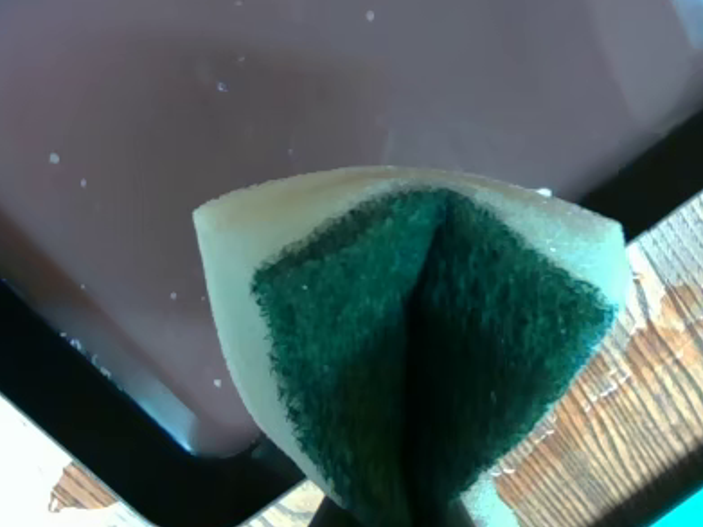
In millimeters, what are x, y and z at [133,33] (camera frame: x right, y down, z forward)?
(-69, -73, 193)

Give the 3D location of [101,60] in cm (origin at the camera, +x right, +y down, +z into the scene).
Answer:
(-7.9, -6.5, 19.4)

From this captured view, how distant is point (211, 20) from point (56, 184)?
7.5 centimetres

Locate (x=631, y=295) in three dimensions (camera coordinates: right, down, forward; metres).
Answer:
(0.114, 0.013, 0.229)

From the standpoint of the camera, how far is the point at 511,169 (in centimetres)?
20.9

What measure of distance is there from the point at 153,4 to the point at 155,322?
0.107m

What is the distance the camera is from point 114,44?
0.634 ft

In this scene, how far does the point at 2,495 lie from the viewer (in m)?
0.240

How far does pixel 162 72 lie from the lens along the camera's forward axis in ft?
0.644

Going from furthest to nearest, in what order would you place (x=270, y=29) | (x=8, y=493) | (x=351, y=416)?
(x=8, y=493), (x=270, y=29), (x=351, y=416)

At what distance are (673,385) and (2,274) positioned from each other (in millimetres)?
267

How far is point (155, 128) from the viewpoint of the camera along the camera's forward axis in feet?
0.659

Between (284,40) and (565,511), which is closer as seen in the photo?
(284,40)

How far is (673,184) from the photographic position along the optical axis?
186 mm

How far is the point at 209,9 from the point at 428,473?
17.0 centimetres

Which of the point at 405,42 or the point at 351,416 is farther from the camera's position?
the point at 405,42

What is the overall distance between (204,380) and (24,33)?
13.0cm

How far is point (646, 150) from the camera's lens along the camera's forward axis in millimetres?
208

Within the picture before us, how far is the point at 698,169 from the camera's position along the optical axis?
183 millimetres

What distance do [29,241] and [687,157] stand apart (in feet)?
0.746

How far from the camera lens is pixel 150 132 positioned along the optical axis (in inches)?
7.92

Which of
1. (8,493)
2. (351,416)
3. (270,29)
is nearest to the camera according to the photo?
(351,416)

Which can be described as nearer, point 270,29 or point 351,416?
point 351,416
